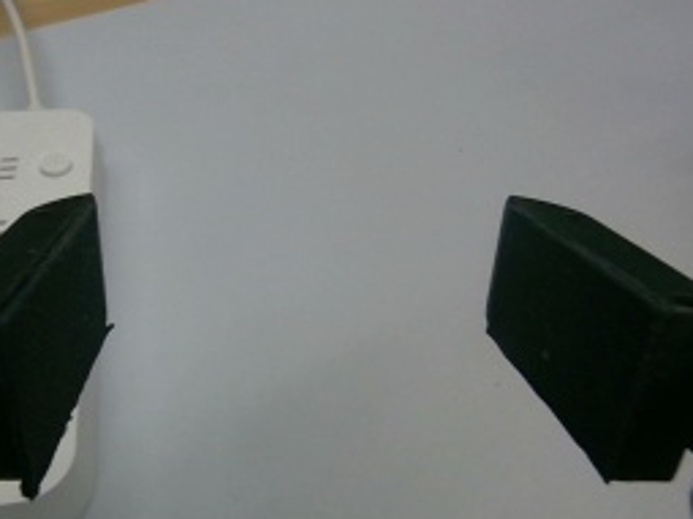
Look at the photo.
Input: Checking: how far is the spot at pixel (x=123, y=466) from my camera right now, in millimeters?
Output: The spot at pixel (x=123, y=466) sits about 209 mm away.
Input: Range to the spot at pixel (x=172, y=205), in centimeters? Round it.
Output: 30 cm, roughly.
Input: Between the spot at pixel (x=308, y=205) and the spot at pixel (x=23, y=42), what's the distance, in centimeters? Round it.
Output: Just about 21 cm.
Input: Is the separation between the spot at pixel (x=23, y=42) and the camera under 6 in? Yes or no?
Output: No.
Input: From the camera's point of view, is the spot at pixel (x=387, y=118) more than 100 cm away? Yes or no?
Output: No.
